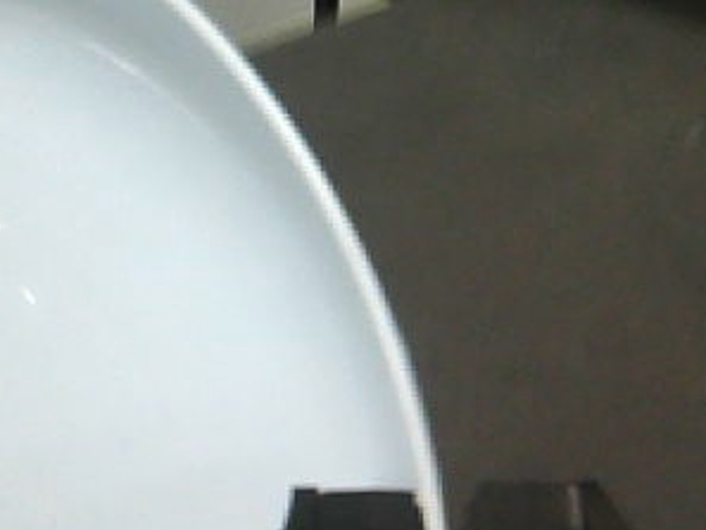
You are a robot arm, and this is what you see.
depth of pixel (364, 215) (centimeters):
76
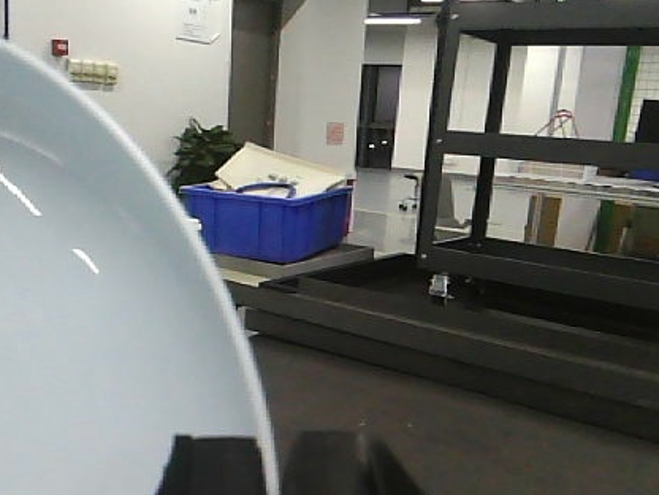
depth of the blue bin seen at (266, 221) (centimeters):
184
